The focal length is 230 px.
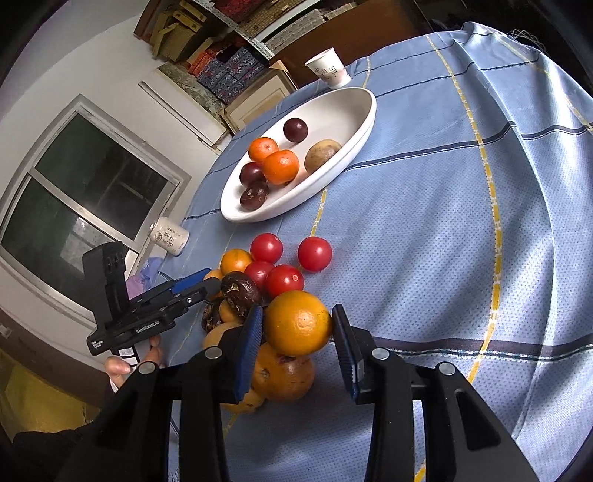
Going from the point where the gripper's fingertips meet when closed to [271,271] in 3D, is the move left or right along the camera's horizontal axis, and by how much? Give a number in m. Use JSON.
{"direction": "left", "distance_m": 0.023}

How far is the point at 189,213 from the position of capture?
56.2cm

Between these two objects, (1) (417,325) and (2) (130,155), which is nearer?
(1) (417,325)

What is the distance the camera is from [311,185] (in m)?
0.193

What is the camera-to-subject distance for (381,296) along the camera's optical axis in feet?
0.456

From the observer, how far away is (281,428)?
0.125m

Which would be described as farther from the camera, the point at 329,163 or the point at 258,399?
the point at 329,163

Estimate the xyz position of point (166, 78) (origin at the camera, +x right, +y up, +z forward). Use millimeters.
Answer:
(-963, 1273, 1085)

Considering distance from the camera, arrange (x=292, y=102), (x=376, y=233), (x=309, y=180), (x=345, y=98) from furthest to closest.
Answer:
(x=292, y=102), (x=345, y=98), (x=309, y=180), (x=376, y=233)

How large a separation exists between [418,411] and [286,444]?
0.289ft

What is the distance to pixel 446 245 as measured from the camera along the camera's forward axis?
12.3cm

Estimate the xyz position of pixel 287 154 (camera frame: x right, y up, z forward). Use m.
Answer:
(-0.013, 0.114, 0.246)

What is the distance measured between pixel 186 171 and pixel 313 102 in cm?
133.5

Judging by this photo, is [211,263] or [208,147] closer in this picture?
[211,263]

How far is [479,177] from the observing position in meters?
0.121

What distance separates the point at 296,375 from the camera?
0.115m

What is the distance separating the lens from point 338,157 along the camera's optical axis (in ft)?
0.595

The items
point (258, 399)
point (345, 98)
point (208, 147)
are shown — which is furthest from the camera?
point (208, 147)

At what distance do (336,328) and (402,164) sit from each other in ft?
0.513

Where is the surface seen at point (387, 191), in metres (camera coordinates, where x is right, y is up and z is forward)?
(0.075, 0.051, 0.176)

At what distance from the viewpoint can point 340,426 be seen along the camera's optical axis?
0.103 metres

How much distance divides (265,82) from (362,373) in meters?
1.520

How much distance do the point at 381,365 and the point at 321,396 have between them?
0.079m

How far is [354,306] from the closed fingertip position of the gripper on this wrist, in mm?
42

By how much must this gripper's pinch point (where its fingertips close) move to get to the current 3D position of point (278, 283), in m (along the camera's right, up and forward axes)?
(-0.016, 0.013, 0.043)

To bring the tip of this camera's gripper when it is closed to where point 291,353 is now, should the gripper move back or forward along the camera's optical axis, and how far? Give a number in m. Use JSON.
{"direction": "back", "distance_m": 0.021}

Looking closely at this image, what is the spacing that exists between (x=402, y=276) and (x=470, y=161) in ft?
0.365
